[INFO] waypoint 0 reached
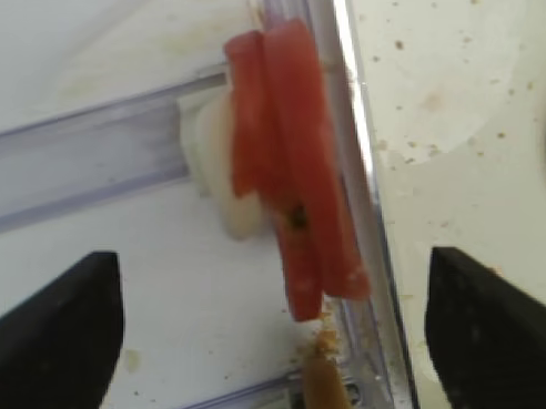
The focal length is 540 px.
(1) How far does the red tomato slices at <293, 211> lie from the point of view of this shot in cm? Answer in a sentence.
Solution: The red tomato slices at <293, 211> appear at a camera distance of 15.0 centimetres.
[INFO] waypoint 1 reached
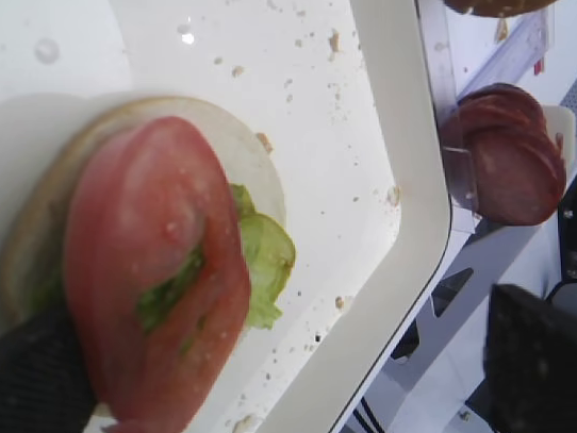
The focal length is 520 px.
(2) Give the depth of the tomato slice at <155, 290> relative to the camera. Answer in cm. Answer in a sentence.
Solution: From where the picture was taken, the tomato slice at <155, 290> is about 11.7 centimetres away.
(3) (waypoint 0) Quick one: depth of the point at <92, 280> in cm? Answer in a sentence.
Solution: Along the camera's viewing axis, the point at <92, 280> is 10.4 centimetres out.
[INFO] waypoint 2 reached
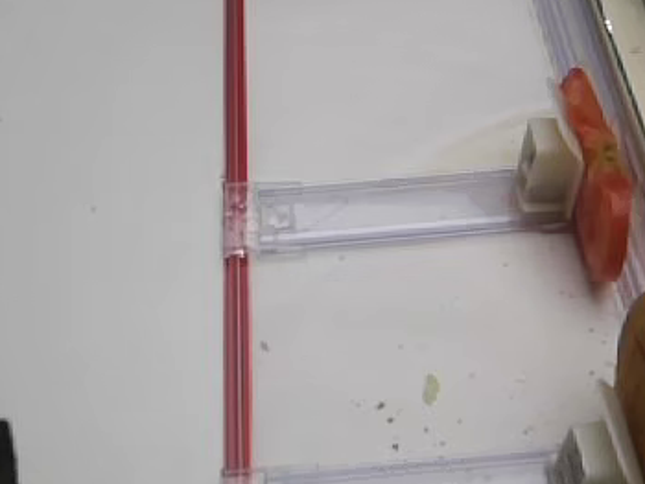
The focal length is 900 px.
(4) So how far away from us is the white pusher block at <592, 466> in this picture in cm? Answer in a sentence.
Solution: The white pusher block at <592, 466> appears at a camera distance of 29.0 centimetres.
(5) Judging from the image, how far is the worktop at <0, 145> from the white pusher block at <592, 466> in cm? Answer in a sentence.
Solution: The estimated distance from the white pusher block at <592, 466> to the worktop at <0, 145> is 31.2 centimetres.
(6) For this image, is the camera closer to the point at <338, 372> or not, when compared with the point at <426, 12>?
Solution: yes
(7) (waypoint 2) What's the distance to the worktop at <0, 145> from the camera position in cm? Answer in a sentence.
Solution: Along the camera's viewing axis, the worktop at <0, 145> is 44.5 centimetres out.
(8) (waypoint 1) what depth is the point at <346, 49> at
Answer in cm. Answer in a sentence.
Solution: The distance between the camera and the point at <346, 49> comes out to 21.2 centimetres.
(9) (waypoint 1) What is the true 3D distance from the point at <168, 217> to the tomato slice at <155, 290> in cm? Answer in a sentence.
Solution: A straight line from the point at <168, 217> to the tomato slice at <155, 290> would be 1.7 centimetres long.
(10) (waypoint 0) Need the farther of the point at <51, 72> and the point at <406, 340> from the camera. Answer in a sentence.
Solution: When the point at <51, 72> and the point at <406, 340> are compared by camera distance, the farther is the point at <406, 340>.
